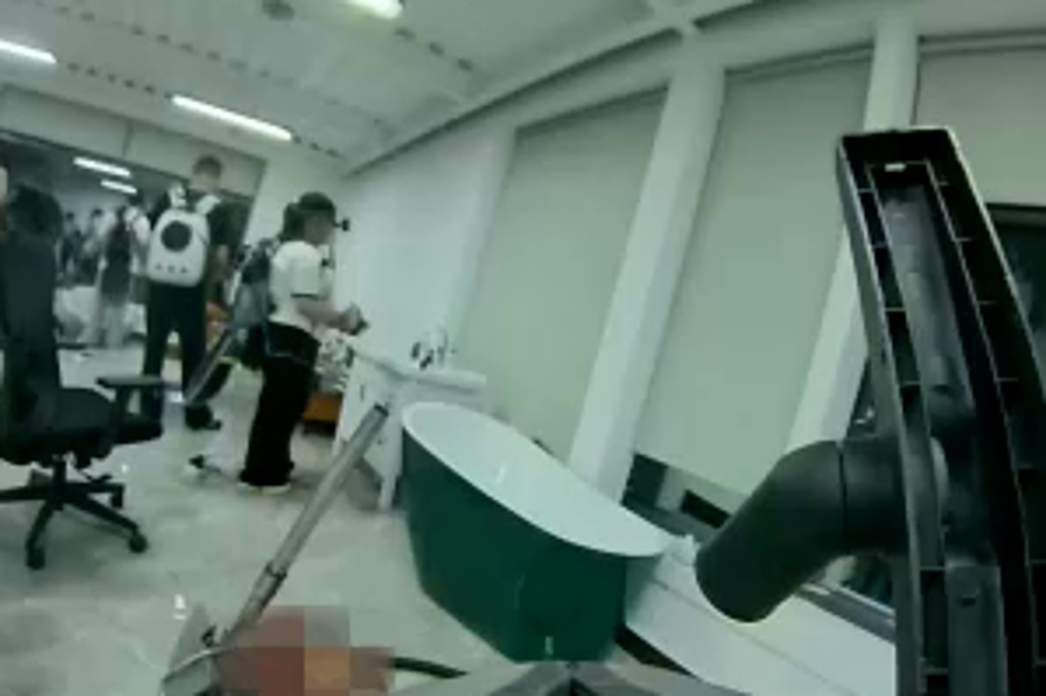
130 cm wide hole, the green tub pass or not
yep
